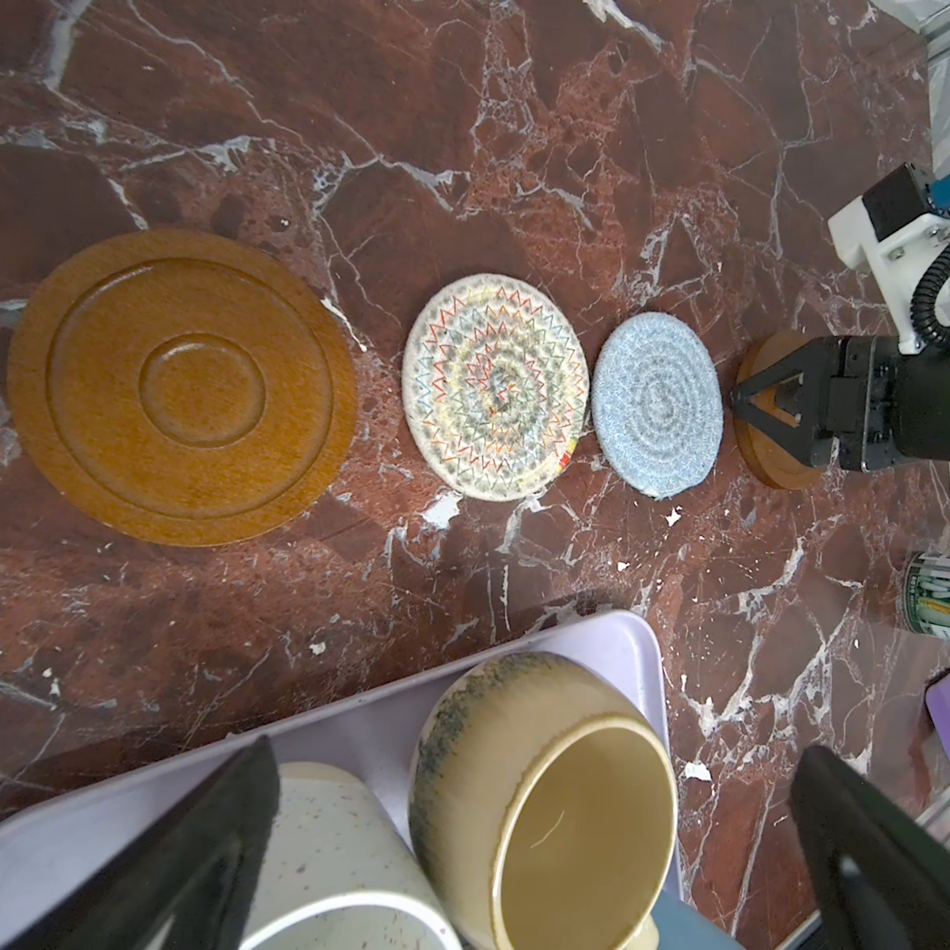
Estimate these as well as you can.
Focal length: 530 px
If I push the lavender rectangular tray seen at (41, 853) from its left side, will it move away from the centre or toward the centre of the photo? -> toward the centre
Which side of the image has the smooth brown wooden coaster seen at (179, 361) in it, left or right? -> left
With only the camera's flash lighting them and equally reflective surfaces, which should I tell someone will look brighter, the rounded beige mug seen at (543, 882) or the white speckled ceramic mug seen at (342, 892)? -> the white speckled ceramic mug
